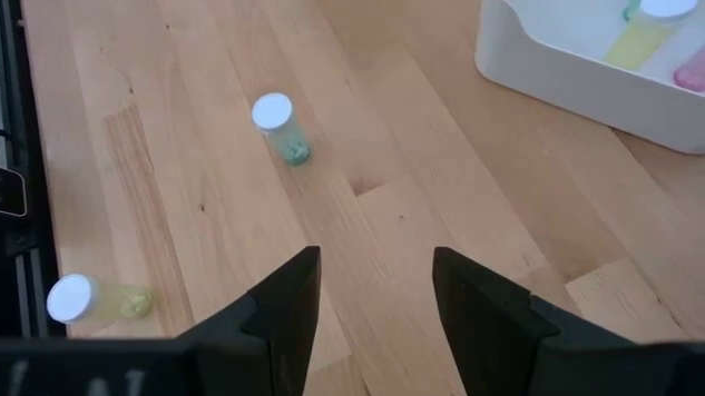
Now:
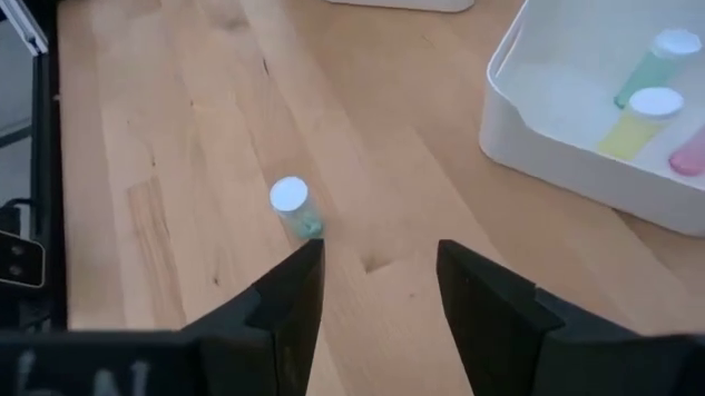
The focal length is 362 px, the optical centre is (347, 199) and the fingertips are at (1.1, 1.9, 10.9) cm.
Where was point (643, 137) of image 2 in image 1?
[649, 47]
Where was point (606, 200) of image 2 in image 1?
[604, 119]
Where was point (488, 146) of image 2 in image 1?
[483, 63]
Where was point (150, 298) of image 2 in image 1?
[138, 229]
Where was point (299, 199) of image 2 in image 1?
[283, 117]
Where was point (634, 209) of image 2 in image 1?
[633, 128]
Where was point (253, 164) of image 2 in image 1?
[236, 88]
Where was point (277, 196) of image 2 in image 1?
[260, 114]
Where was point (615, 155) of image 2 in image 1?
[620, 65]
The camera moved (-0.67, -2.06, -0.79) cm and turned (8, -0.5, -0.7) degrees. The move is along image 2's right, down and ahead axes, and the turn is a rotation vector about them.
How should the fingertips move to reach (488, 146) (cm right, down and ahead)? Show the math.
In image 1: (483, 63)
Lens distortion: small
Without the rotation = (483, 63) rotated by (-8, 0.5, 0.7) degrees = (482, 119)
Disparity in y = 119 − 146 = -27 px
Pixels from centre = 119 − 199 = -80 px
Depth = (focal length × move down − pixels from centre × move ahead) / disparity = (362 × (-2.06) − (-80) × (-0.79)) / (-27) = (-745.72 − 63.2) / (-27) = -808.92 / (-27) = 30.0 cm
Right of the camera = (x − centre x) × depth / focal length = (488 − 347) × 30.0 / 362 = 11.7 cm
Down from the camera = (y − centre y) × depth / focal length = (146 − 199) × 30.0 / 362 = -4.4 cm
From the fingertips = (right, down, depth) − fingertips = (11.7, -4.4, 30.0) − (1.1, 1.9, 10.9) = (10.6, -6.3, 19.1) cm
Between the fingers? no
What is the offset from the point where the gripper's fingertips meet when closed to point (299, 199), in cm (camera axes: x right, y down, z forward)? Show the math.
In image 1: (283, 117)
Lens distortion: small
Without the rotation = (283, 117) rotated by (-8, 0.5, 0.7) degrees = (288, 168)
Disparity in y = 168 − 199 = -31 px
Pixels from centre = 168 − 199 = -31 px
Depth = (focal length × move down − pixels from centre × move ahead) / disparity = (362 × (-2.06) − (-31) × (-0.79)) / (-31) = (-745.72 − 24.49) / (-31) = -770.21 / (-31) = 24.8 cm
Right of the camera = (x − centre x) × depth / focal length = (299 − 347) × 24.8 / 362 = -3.3 cm
Down from the camera = (y − centre y) × depth / focal length = (199 − 199) × 24.8 / 362 = 0.0 cm
From the fingertips = (right, down, depth) − fingertips = (-3.3, 0.0, 24.8) − (1.1, 1.9, 10.9) = (-4.4, -1.9, 13.9) cm
Between the fingers? no
